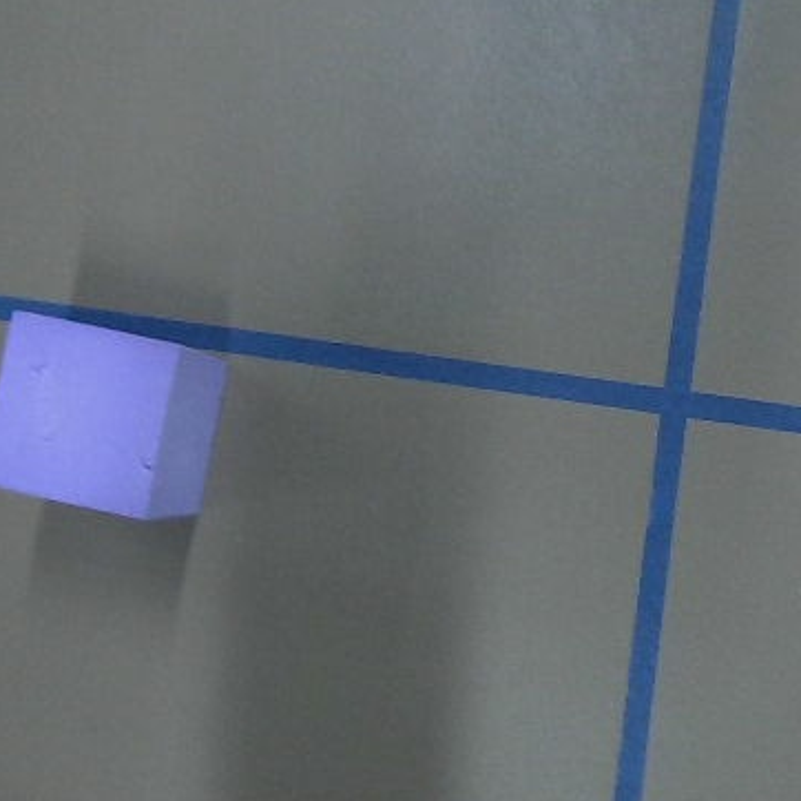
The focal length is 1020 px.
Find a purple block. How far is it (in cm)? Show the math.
Location: (102, 421)
Edge pixels: (85, 505), (122, 332)
Apparent size = sqrt((122 - 85)**2 + (505 - 332)**2) = 177 px
Actual size ~ 6.0 cm
Distance = focal length * actual size / apparent size = 1020 * 6.0 / 177 = 34.6 cm
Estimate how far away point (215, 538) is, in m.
0.401
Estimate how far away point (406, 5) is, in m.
0.412
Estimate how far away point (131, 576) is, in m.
0.403
